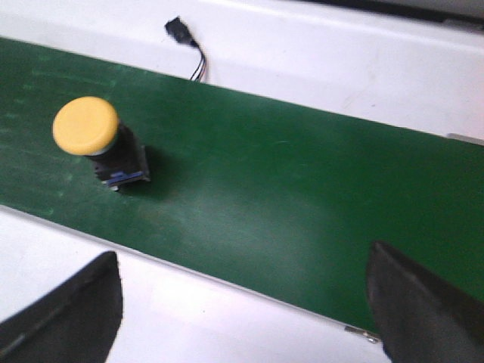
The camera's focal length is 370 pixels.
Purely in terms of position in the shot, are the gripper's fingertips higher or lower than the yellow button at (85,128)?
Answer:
Lower.
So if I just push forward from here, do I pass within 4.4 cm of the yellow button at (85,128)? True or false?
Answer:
False.
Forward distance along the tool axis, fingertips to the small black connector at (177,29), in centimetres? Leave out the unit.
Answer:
32.3
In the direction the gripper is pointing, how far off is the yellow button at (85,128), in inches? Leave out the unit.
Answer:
4.4
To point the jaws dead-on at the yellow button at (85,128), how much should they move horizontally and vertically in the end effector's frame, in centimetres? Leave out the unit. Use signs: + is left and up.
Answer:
(9.0, 2.0)
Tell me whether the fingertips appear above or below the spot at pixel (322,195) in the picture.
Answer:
Below.
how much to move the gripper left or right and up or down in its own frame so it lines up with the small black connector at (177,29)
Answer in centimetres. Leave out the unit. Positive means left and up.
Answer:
(6.7, 7.5)
